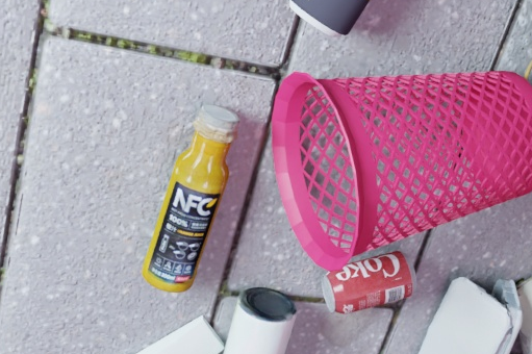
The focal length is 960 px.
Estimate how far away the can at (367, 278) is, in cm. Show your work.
Edges: (322, 294), (412, 273)
True size ≈ 10.2 cm
Size in the image = √((412 - 322)² + (294 - 273)²) = 92 px
Depth = focal length · true size / size in the image = 960 · 10.2 / 92 = 106.4 cm
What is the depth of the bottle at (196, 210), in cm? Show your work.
Edges: (221, 107), (163, 291)
True size ≈ 18.6 cm
Size in the image = √((221 - 163)² + (291 - 107)²) = 193 px
Depth = focal length · true size / size in the image = 960 · 18.6 / 193 = 92.5 cm
